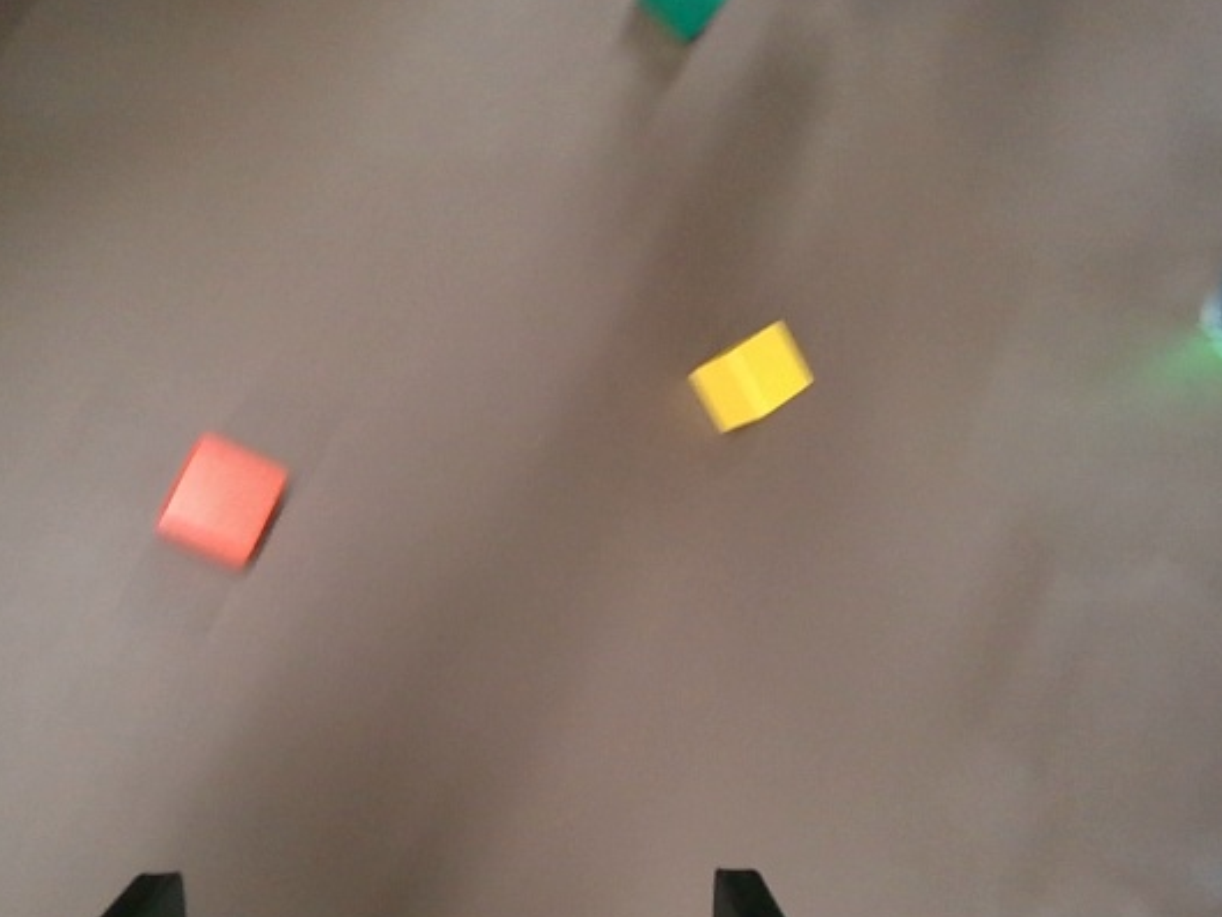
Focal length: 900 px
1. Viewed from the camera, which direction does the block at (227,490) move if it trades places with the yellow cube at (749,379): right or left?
right
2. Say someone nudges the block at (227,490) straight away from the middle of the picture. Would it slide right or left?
left
